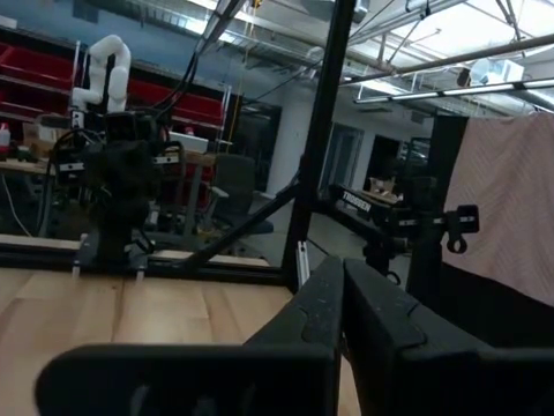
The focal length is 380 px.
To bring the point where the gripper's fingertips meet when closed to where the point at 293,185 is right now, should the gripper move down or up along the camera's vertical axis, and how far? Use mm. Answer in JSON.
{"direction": "up", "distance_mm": 66}

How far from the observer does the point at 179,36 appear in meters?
4.14

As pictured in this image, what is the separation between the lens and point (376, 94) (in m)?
4.44

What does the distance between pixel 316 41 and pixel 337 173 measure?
1504 mm

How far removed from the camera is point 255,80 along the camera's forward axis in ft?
14.63

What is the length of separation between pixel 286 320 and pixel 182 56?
4.54 meters

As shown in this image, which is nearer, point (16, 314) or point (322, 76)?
point (16, 314)

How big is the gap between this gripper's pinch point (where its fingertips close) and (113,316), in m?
0.55

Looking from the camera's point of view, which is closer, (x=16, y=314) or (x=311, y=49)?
(x=16, y=314)

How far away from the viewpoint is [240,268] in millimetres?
820

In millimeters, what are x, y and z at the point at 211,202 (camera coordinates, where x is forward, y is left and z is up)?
(2930, 491, 39)

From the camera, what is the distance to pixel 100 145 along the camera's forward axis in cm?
56.6

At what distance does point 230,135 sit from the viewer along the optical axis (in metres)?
4.34

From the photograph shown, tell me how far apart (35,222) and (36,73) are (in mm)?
1178

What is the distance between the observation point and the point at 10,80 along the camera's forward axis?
2.94 meters

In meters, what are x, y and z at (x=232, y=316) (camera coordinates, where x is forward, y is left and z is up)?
(0.637, 0.073, -0.182)

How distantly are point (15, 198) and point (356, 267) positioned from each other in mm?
3190

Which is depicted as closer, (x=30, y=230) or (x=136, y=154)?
(x=136, y=154)

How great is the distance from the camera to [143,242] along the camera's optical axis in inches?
30.55

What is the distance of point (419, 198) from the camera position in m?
0.79

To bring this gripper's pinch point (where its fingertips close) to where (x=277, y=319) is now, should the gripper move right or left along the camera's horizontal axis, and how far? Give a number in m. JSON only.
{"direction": "left", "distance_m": 0.021}

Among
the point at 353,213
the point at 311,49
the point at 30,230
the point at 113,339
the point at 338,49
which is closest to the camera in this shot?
the point at 113,339

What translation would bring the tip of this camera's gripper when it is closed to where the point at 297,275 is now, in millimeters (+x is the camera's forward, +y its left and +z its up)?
(683, -24, -123)

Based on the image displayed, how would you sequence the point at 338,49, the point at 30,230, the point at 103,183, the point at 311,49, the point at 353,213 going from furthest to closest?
the point at 311,49
the point at 30,230
the point at 353,213
the point at 338,49
the point at 103,183

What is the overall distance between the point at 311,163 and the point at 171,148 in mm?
276

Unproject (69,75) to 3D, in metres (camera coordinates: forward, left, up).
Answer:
(3.145, 1.646, 1.057)

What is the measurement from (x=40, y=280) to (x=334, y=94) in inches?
23.81
